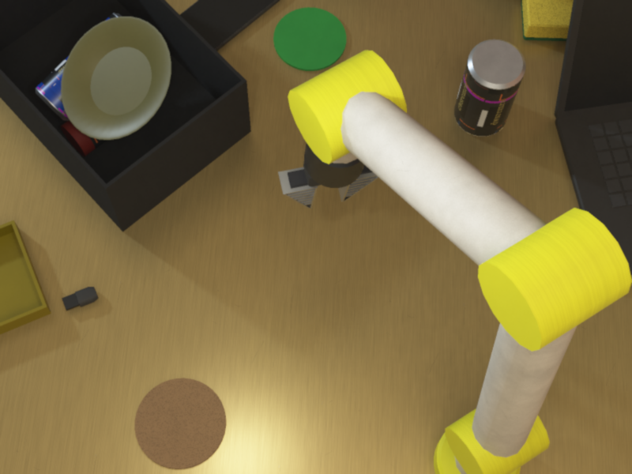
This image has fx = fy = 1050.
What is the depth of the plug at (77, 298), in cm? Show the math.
Real size: about 3.8 cm
Endpoints: (64, 304), (95, 292)
Size in the image = sqrt((95 - 64)^2 + (304 - 292)^2) = 33 px
Depth = focal length * real size / size in the image = 1050 * 3.8 / 33 = 120.9 cm
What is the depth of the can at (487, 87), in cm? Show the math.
Real size: about 6.3 cm
Endpoints: (462, 79), (515, 96)
Size in the image = sqrt((515 - 462)^2 + (96 - 79)^2) = 56 px
Depth = focal length * real size / size in the image = 1050 * 6.3 / 56 = 118.1 cm
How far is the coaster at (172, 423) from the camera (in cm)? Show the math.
Real size: about 9.9 cm
Endpoints: (134, 423), (225, 423)
Size in the image = 225 - 134 = 91 px
Depth = focal length * real size / size in the image = 1050 * 9.9 / 91 = 114.2 cm
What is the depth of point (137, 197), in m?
1.20
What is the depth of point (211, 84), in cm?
127.5
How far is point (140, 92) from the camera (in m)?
1.18
